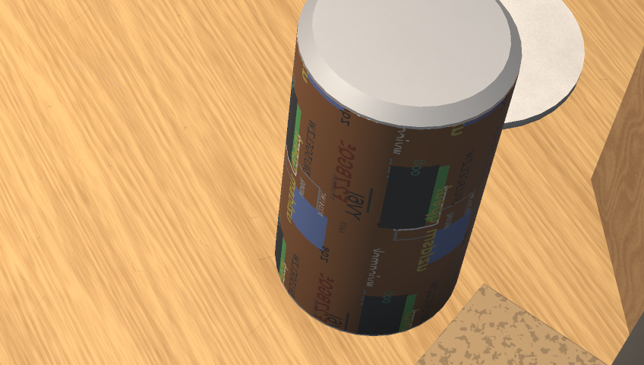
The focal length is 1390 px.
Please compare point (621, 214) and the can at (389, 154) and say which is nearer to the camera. the can at (389, 154)
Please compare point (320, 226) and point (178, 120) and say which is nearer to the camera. point (320, 226)
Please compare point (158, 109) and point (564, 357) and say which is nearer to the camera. point (564, 357)
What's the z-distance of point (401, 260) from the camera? 0.441 m
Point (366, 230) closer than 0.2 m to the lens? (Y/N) N
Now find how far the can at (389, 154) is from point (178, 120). 0.155 m
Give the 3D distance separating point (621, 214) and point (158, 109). 0.178 m
